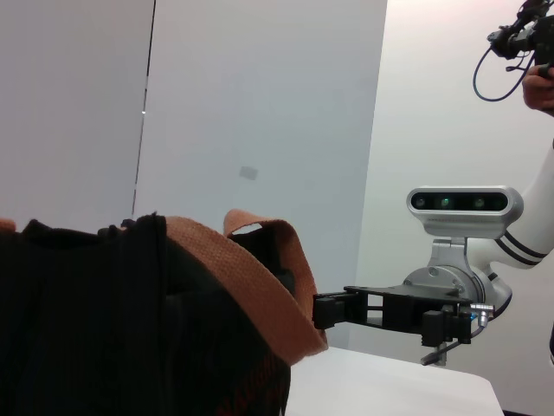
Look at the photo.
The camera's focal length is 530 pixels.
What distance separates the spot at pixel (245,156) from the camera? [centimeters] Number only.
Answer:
87.2
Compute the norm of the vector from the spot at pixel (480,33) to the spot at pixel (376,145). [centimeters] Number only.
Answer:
63.4
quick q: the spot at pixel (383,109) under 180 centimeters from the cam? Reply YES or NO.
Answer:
NO
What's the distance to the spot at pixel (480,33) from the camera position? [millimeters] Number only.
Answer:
2283
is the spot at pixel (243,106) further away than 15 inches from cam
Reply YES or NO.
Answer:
YES
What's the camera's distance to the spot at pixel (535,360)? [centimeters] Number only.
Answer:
197.9
